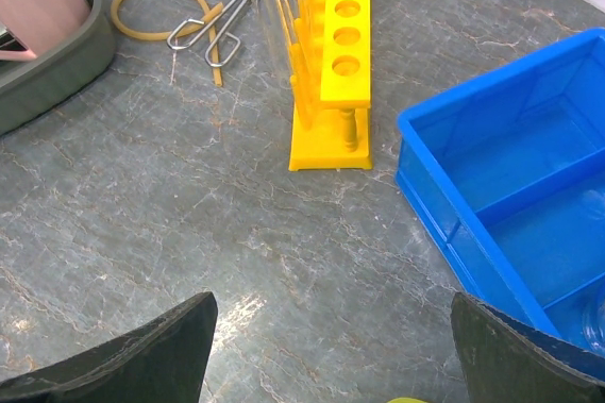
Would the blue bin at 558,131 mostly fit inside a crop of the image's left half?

no

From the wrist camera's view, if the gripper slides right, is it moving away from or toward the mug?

away from

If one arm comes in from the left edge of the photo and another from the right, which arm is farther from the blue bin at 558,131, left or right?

left

